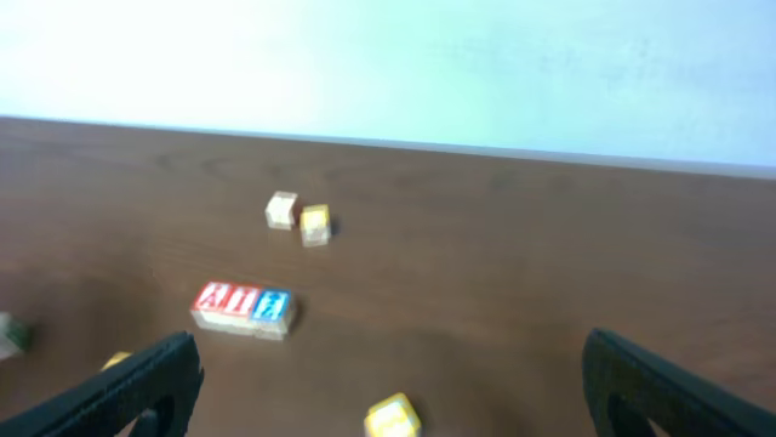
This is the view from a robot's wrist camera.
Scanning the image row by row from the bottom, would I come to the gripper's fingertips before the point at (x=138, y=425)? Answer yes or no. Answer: no
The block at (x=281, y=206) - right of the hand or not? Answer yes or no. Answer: no
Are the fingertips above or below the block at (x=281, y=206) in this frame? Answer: below
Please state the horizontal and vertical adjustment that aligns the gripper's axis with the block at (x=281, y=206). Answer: left by 12.9 cm, down by 12.0 cm
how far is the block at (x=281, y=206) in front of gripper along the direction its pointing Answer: around 37.5 cm
